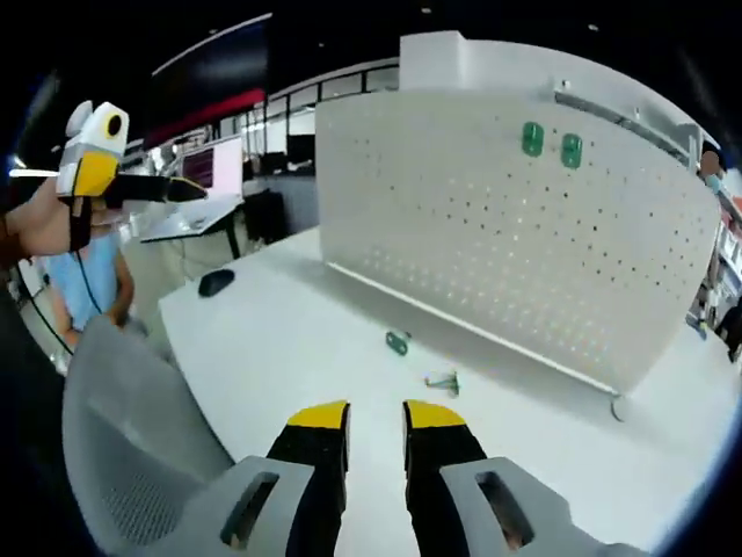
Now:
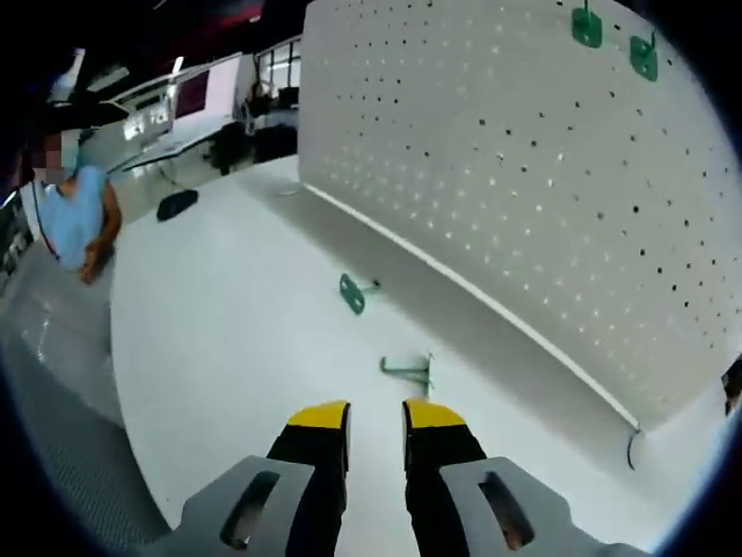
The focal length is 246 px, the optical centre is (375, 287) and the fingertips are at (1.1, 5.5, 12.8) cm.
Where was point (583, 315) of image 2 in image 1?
[560, 334]
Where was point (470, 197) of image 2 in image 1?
[461, 270]
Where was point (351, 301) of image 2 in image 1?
[397, 348]
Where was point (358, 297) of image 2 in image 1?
[402, 345]
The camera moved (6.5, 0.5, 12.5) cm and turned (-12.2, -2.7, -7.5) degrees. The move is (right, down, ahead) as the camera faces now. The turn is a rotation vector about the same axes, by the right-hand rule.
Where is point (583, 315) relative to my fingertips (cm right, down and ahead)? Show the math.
Match in image 1: (560, 334)
Lens distortion: too large to triangulate
Depth ≈ 17.4 cm
Right of the camera ≈ 20.2 cm
Down from the camera ≈ 2.7 cm
Offset = (right, down, depth) - fingertips = (20.2, 2.7, 17.4) - (1.1, 5.5, 12.8) = (19.1, -2.8, 4.6) cm
Between the fingers? no
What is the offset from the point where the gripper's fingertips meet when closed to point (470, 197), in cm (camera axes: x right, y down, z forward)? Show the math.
Match in image 1: (461, 270)
Lens distortion: too large to triangulate
Depth ≈ 21.8 cm
Right of the camera ≈ 9.3 cm
Down from the camera ≈ -8.8 cm
Offset = (right, down, depth) - fingertips = (9.3, -8.8, 21.8) - (1.1, 5.5, 12.8) = (8.2, -14.3, 9.0) cm
Between the fingers? no
